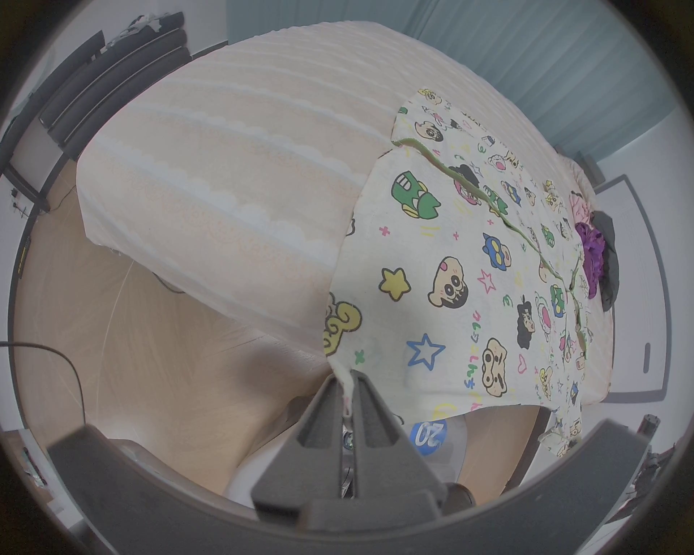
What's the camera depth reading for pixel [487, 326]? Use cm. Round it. 14
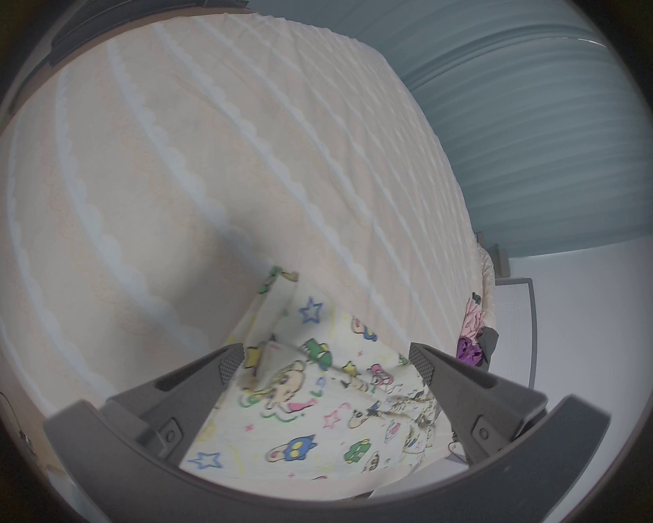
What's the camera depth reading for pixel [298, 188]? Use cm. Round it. 17
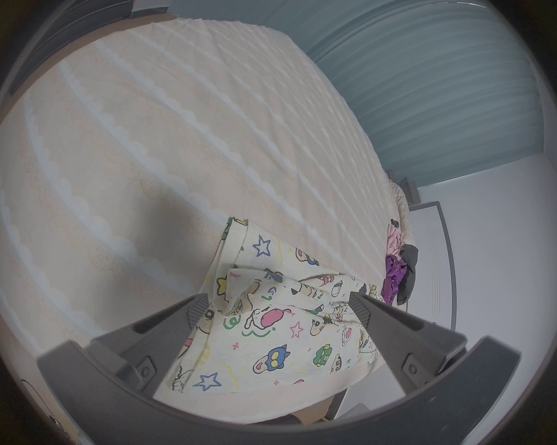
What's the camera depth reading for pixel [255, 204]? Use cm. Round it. 19
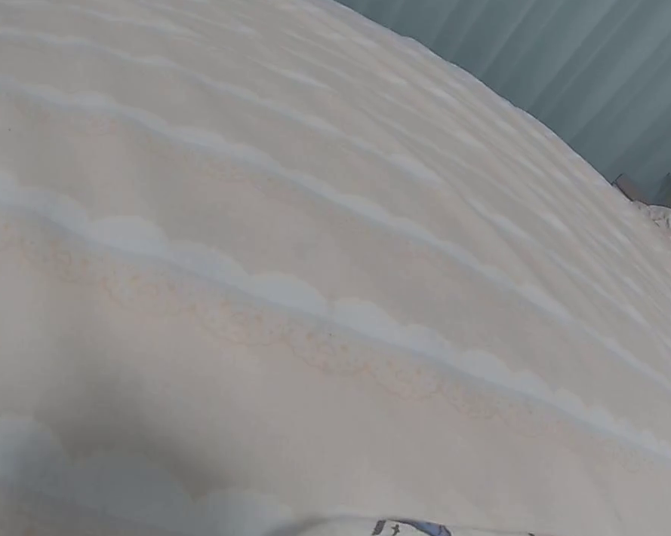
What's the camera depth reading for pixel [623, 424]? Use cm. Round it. 17
